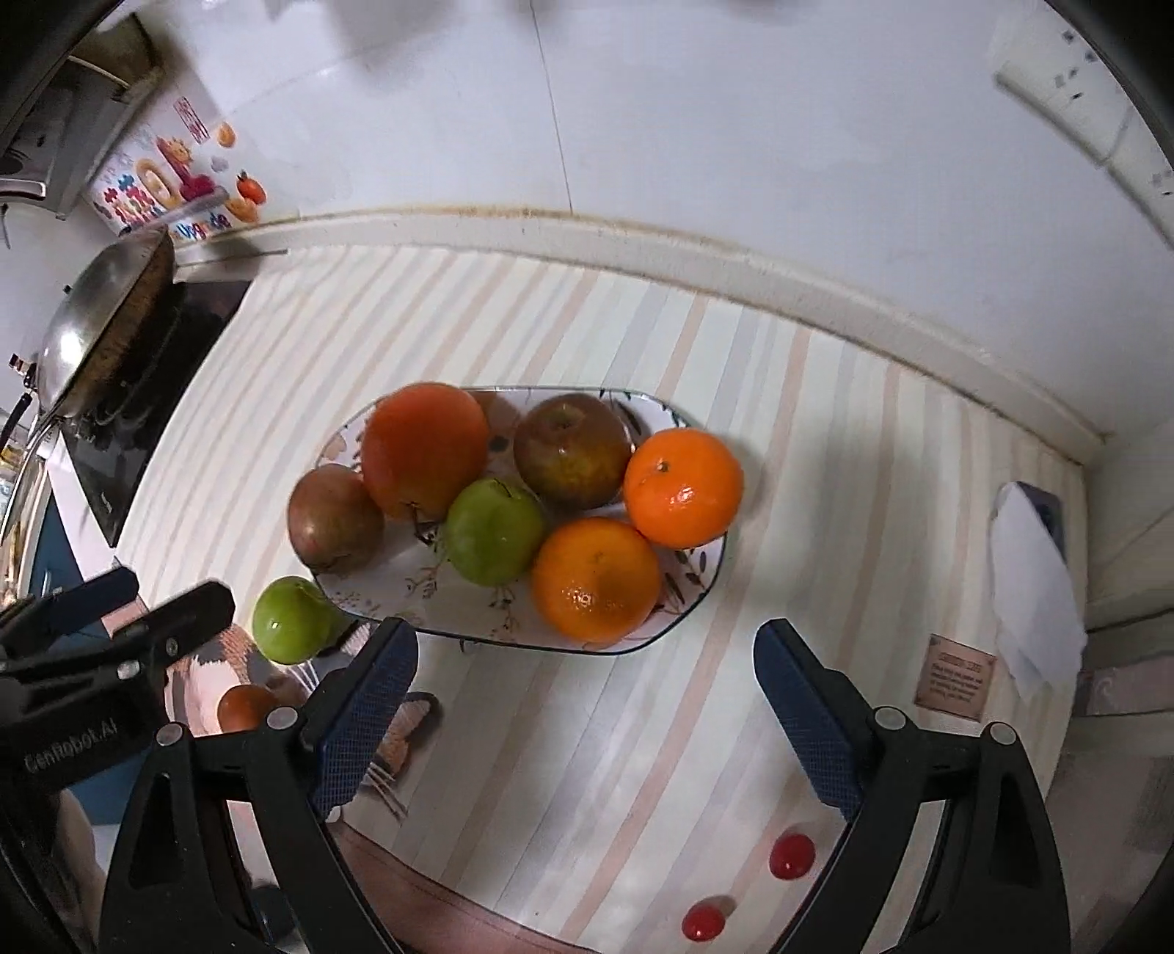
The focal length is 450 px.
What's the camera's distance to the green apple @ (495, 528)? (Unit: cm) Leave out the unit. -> 21.9
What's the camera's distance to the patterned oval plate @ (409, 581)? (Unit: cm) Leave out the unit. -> 26.7
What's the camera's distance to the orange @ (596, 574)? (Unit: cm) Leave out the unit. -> 20.5
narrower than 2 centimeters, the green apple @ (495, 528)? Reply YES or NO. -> NO
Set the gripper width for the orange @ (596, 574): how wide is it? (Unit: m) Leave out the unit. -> 0.060
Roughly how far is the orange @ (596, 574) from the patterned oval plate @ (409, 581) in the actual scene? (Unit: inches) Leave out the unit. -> 5.2
